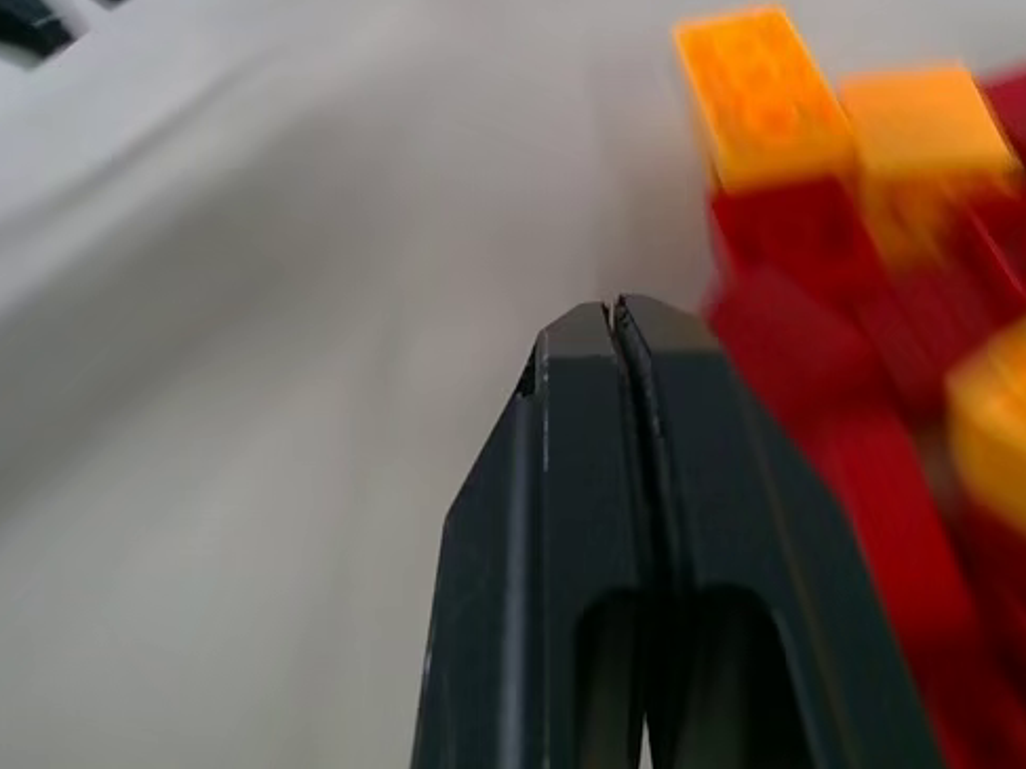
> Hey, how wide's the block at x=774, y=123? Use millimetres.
30 mm.
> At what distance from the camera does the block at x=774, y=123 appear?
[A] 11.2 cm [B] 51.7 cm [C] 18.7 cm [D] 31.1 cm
[C]
